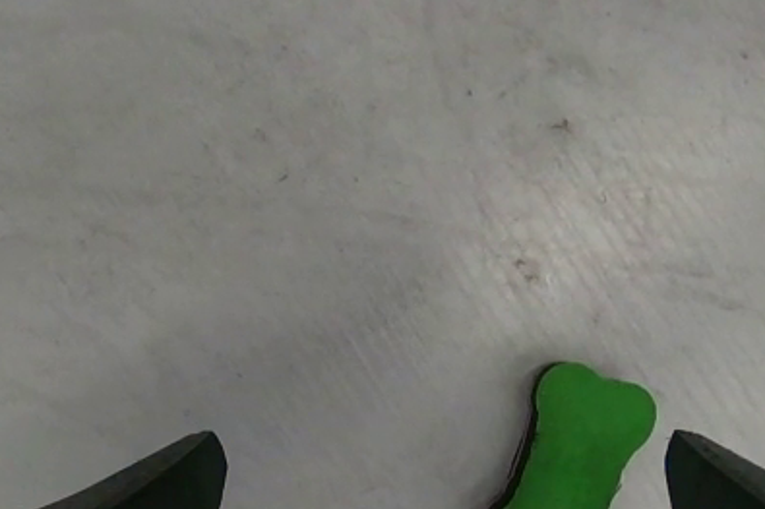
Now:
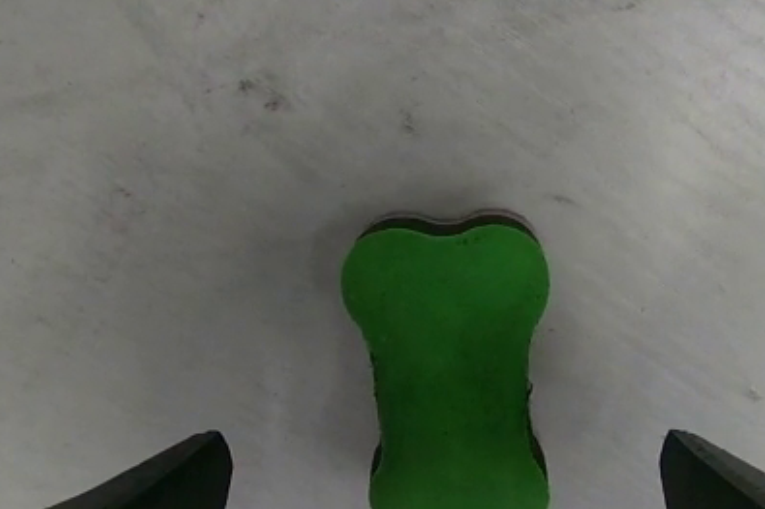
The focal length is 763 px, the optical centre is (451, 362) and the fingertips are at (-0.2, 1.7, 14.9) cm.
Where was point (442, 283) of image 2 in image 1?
[597, 404]
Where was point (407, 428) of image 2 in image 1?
[536, 488]
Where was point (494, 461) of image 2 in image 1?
out of view
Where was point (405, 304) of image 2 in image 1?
[571, 408]
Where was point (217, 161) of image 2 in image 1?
[482, 293]
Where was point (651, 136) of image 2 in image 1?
[717, 377]
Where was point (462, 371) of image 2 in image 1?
[584, 463]
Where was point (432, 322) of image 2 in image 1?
[581, 425]
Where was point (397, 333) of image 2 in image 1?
[558, 424]
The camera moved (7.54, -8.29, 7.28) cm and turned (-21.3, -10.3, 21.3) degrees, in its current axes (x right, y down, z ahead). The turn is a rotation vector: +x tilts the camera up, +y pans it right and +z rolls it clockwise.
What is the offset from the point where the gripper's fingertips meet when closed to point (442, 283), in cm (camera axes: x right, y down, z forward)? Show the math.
In image 1: (597, 404)
Lens distortion: small
Without the rotation = (597, 404) rotated by (21.3, 10.3, -21.3) degrees = (708, 19)
Shift in x = 708 - 442 = 266 px
Pixels from centre = 708 - 451 = 257 px
Depth = (focal length × move right - pixels from centre × move ahead) / shift = (763 × 7.54 - 257 × 7.28) / 266 = (5753.02 - 1870.96) / 266 = 3882.06 / 266 = 14.6 cm
Right of the camera = (x - centre x) × depth / focal length = (442 - 451) × 14.6 / 763 = -0.2 cm
Down from the camera = (y - centre y) × depth / focal length = (283 - 362) × 14.6 / 763 = -1.5 cm
Offset = (right, down, depth) - fingertips = (-0.2, -1.5, 14.6) - (-0.2, 1.7, 14.9) = (0.0, -3.2, -0.3) cm
Between the fingers? no
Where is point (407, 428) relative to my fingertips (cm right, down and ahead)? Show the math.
In image 1: (536, 488)
Lens distortion: small
Without the rotation = (536, 488) rotated by (21.3, 10.3, -21.3) degrees = (669, 137)
Shift in y = 137 - 428 = -291 px
Pixels from centre = 137 - 362 = -225 px
Depth = (focal length × move down - pixels from centre × move ahead) / shift = (763 × (-8.29) - (-225) × 7.28) / (-291) = (-6325.27 - (-1638)) / (-291) = -4687.27 / (-291) = 16.1 cm
Right of the camera = (x - centre x) × depth / focal length = (407 - 451) × 16.1 / 763 = -0.9 cm
Down from the camera = (y - centre y) × depth / focal length = (428 - 362) × 16.1 / 763 = 1.4 cm
Offset = (right, down, depth) - fingertips = (-0.9, 1.4, 16.1) - (-0.2, 1.7, 14.9) = (-0.7, -0.3, 1.2) cm
Between the fingers? maybe
